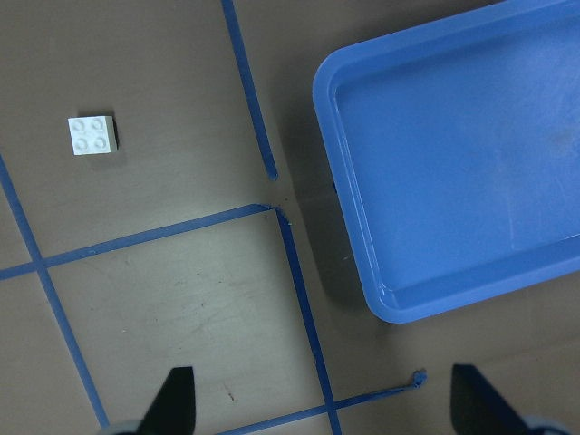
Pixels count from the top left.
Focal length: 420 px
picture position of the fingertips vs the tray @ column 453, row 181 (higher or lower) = lower
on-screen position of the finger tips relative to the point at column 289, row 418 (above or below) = above
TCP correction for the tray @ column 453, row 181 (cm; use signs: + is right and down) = [14.9, -6.7]
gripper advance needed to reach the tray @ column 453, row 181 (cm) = 26.8
